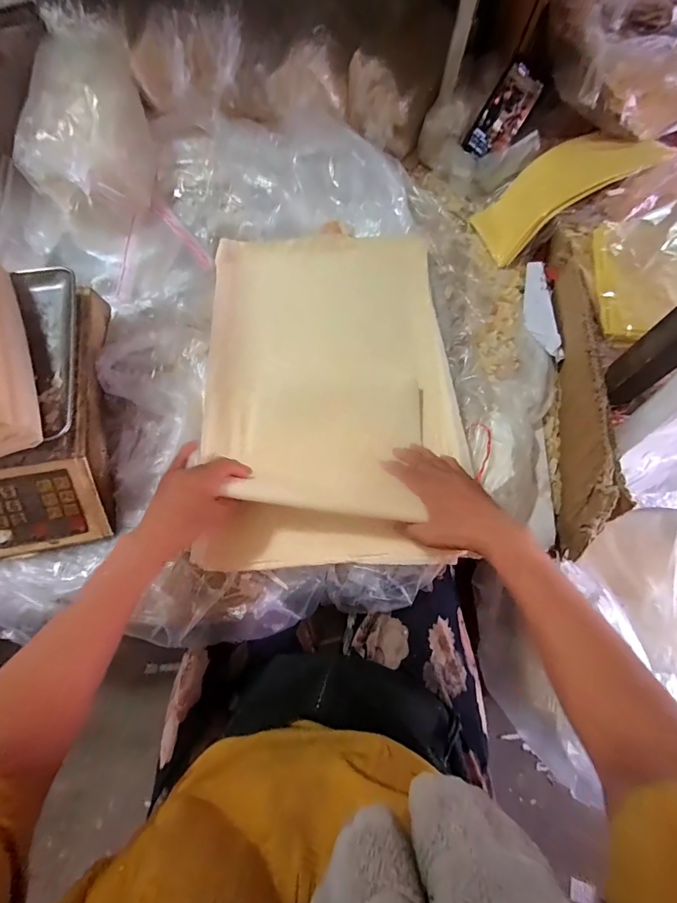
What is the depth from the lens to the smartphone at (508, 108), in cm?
67.6
